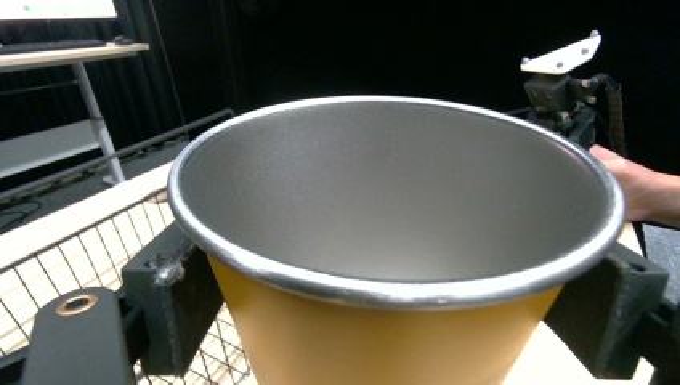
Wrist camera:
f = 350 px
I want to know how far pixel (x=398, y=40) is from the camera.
Close to 44.5 inches.
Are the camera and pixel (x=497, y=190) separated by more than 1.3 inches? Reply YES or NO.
YES
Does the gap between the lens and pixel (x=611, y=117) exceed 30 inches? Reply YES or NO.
NO
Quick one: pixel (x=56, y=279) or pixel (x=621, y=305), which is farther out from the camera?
That's pixel (x=56, y=279).
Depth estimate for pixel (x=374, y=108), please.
Roughly 3.5 inches from the viewpoint.
